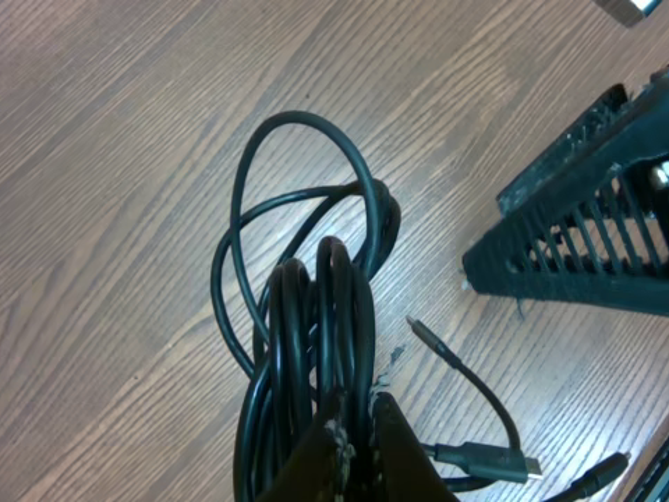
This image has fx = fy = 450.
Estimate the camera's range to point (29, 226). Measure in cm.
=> I'd estimate 41.5 centimeters.
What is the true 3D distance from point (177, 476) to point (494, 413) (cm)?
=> Around 26.4 centimeters, point to point.
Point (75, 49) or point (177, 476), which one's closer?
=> The closer one is point (177, 476).
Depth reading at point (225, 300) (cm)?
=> Its depth is about 39.6 centimeters.
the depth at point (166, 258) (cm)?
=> It's roughly 40.5 centimeters from the lens.
